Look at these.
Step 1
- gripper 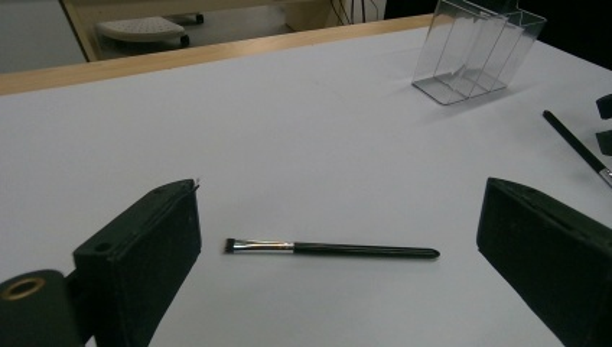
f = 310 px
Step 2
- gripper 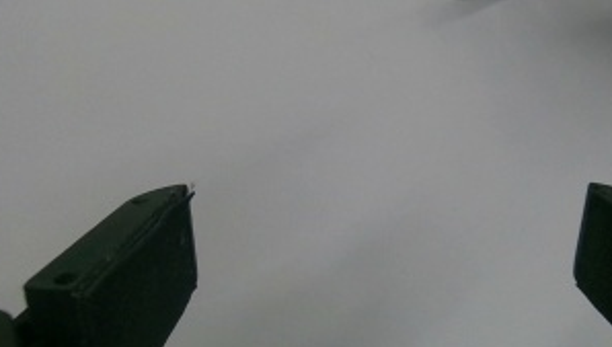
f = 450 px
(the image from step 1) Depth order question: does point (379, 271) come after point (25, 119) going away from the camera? No.
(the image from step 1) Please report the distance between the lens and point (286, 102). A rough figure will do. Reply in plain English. Point (286, 102) sits about 346 mm away.
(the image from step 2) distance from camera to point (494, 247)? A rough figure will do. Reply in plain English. The depth is 187 mm.
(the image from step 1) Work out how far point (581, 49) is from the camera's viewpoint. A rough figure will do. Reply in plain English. It's roughly 839 mm from the lens.
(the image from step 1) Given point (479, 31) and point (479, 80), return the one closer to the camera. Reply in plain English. Point (479, 31) is nearer the lens.
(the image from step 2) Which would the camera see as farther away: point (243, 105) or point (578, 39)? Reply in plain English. The farther one is point (578, 39).
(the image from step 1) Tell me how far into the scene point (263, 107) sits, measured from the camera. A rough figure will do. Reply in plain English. It's 335 mm away.
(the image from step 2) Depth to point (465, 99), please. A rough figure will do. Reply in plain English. It's about 245 mm away.
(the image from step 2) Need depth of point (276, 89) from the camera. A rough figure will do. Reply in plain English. 249 mm or so.
